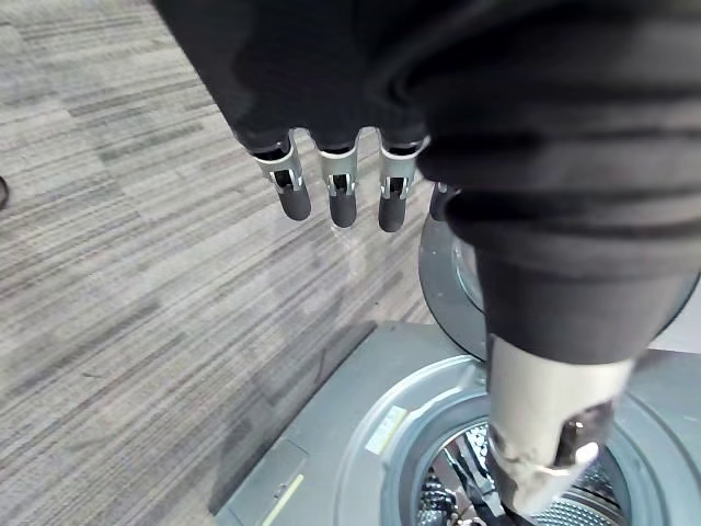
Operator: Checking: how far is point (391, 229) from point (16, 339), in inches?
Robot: 21.1 inches
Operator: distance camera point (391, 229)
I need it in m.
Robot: 0.210 metres
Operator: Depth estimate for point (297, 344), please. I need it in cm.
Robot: 72.0 centimetres
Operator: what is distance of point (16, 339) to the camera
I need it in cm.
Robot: 43.5 centimetres
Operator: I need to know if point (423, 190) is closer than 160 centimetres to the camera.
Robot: yep
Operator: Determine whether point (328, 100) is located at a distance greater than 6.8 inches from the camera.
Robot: nope
